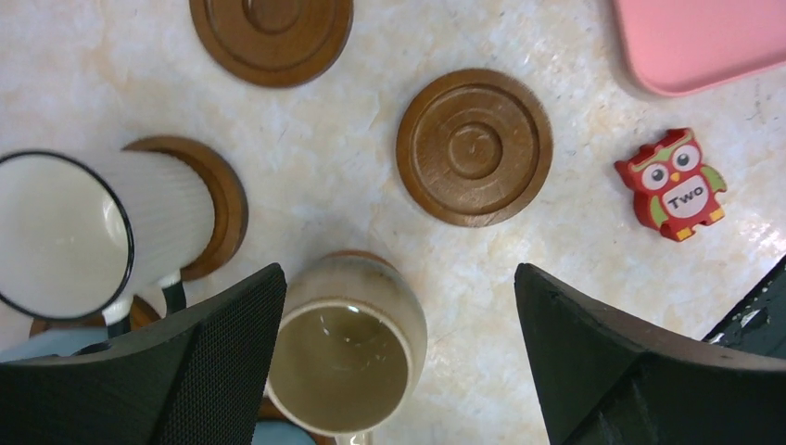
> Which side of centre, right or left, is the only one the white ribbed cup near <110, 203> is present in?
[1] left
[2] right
1
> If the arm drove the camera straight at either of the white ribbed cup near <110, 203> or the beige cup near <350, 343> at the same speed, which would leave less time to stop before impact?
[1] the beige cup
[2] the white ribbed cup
2
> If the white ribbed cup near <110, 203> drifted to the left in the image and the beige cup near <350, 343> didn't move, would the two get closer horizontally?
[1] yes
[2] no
2
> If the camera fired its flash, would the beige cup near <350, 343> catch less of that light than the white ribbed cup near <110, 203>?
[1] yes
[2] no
1
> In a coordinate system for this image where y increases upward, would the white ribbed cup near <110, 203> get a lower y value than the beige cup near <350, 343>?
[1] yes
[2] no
2
